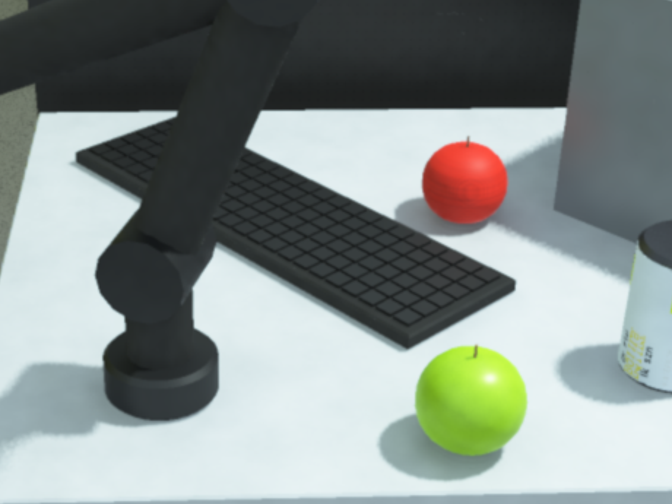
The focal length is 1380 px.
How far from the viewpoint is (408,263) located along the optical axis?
3.767ft

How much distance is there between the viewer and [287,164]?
4.394 feet

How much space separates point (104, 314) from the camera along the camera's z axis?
1.10 meters

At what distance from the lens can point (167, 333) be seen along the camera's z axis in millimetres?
959

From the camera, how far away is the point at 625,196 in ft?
3.98

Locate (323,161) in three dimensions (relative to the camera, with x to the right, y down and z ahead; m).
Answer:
(-0.012, -0.088, 1.347)

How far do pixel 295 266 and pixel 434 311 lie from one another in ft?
0.42

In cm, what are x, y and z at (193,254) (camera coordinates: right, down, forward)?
(-9.7, 0.2, 93.7)

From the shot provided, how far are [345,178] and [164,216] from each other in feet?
1.41

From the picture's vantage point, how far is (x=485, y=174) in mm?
1205

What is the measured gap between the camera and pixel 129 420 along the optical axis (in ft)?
3.21

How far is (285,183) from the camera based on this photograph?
1.27m

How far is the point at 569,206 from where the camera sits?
126.1 cm

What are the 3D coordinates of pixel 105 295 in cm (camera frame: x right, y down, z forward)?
(-15.7, 3.0, 93.8)

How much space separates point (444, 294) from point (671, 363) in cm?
18.9

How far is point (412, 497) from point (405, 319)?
0.621 ft
